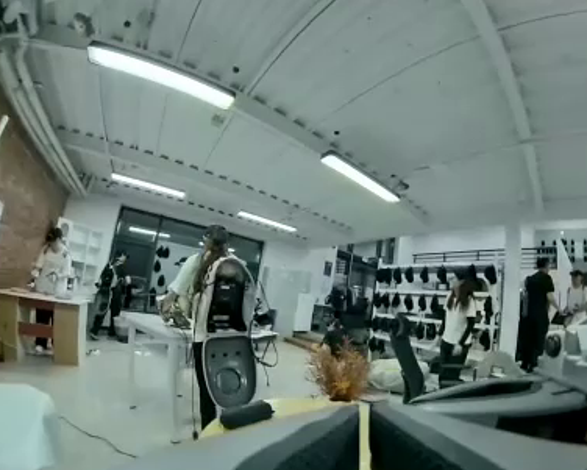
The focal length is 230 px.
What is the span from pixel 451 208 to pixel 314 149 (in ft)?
7.91

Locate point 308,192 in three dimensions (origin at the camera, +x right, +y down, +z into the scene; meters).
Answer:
(0.236, -0.712, 4.072)

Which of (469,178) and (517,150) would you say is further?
(469,178)

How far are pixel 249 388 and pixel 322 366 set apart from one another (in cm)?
94.1

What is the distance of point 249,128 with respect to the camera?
9.108ft

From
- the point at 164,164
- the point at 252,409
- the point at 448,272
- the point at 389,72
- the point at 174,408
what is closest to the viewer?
the point at 252,409

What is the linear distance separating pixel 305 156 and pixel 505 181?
255.6 cm

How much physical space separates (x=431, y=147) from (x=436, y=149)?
0.180 ft

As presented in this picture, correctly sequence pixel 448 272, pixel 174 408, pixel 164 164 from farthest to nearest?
pixel 164 164 → pixel 448 272 → pixel 174 408

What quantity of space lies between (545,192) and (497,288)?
1.49 meters

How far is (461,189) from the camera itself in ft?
8.95

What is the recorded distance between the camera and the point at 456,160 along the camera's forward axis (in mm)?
2216

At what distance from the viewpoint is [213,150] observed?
337.0 centimetres

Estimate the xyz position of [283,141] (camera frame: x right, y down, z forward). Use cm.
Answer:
(-14.7, -111.0, 287.6)

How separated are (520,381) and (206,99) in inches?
90.08

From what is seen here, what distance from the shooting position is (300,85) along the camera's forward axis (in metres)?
2.03

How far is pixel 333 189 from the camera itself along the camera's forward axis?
378.6 centimetres

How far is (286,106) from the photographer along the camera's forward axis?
2.33 m

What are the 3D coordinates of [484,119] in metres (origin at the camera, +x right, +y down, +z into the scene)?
(1.583, -1.149, 1.620)

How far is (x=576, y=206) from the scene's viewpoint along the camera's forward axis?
1.73 meters

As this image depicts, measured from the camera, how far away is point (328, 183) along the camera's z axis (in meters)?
3.61

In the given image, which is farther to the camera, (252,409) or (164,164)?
(164,164)

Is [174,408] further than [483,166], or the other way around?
[483,166]
